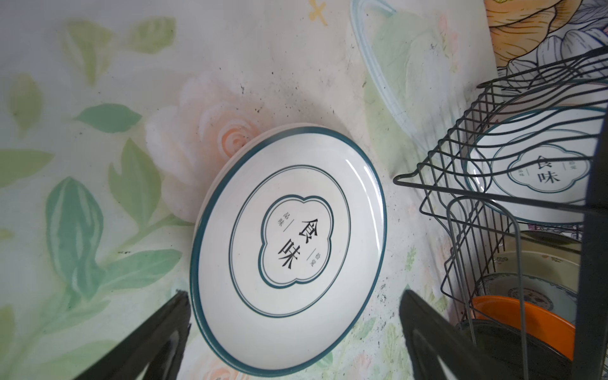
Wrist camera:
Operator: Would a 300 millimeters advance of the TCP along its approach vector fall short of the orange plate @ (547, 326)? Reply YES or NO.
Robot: NO
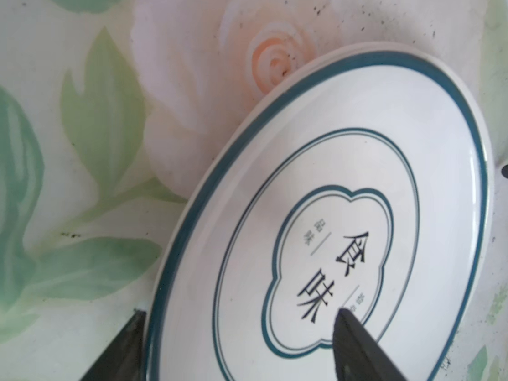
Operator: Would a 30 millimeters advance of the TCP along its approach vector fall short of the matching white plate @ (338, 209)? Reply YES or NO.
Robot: YES
